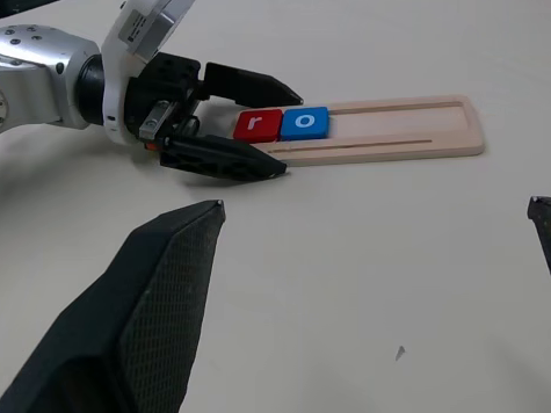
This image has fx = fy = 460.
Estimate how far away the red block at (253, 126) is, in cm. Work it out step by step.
True size ≈ 3.2 cm
Edge pixels: (236, 126), (280, 126)
Apparent size = 280 − 236 = 44 px
Distance = focal length × true size ÷ apparent size = 460 × 3.2 ÷ 44 = 33.5 cm
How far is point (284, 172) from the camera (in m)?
0.291
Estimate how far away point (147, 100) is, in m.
0.286
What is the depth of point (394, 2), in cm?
47.1
